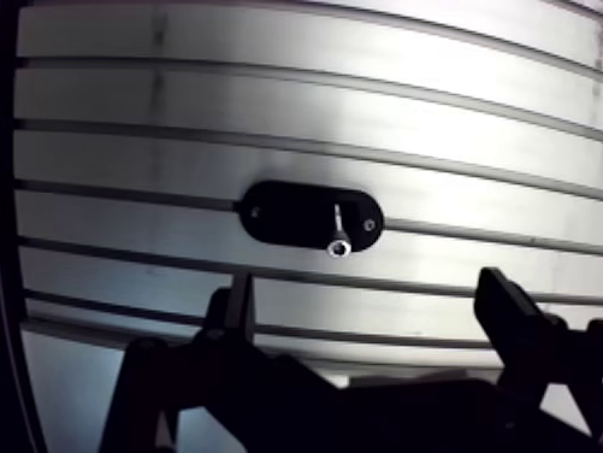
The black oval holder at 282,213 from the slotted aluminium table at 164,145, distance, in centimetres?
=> 10.0 centimetres
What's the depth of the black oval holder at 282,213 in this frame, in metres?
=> 0.320 metres
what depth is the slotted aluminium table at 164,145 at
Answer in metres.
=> 0.322 metres
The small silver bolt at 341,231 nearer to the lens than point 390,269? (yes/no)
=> yes
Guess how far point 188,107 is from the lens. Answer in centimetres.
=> 31.4 centimetres
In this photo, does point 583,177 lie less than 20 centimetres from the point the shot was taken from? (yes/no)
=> no
